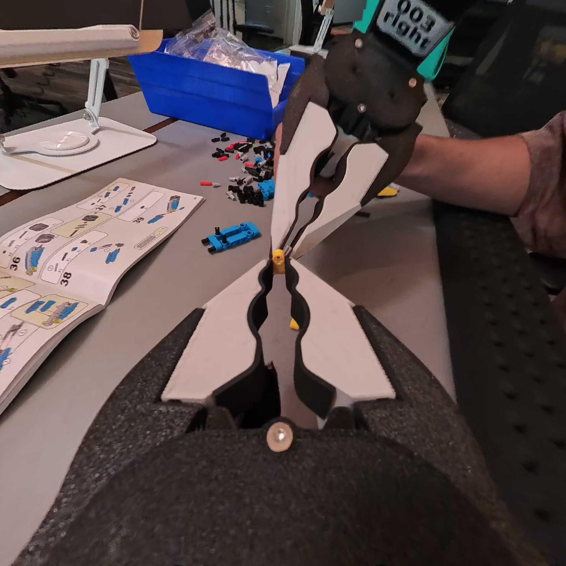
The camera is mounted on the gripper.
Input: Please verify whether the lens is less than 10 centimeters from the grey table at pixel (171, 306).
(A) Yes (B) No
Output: B
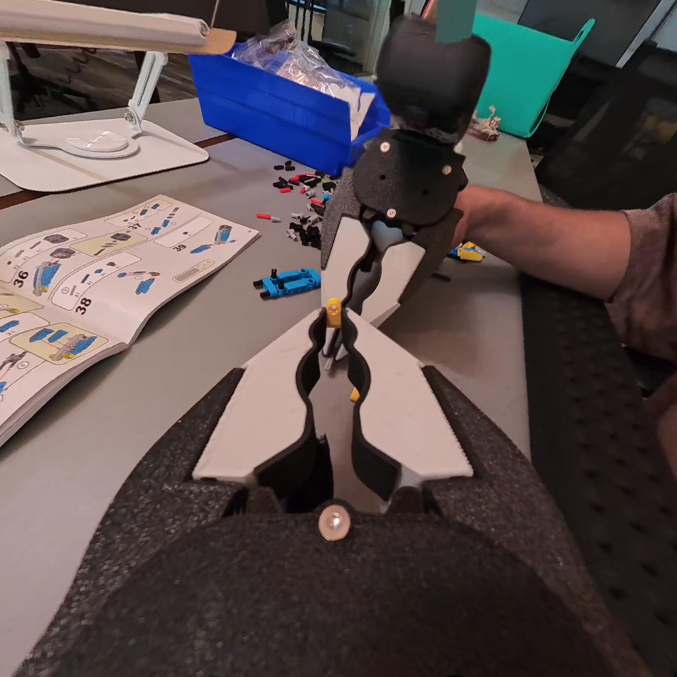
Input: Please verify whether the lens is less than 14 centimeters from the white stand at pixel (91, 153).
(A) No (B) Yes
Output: A
